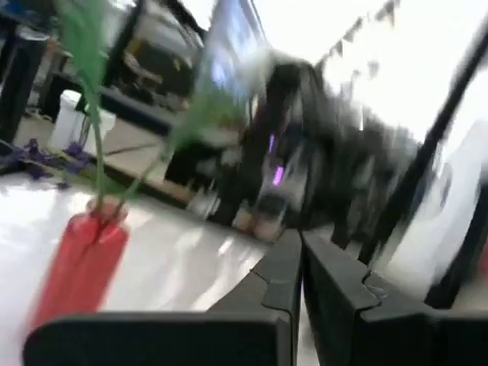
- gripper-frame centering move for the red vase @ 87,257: 17.3 cm to the left, 10.3 cm down
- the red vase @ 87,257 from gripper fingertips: 25.2 cm
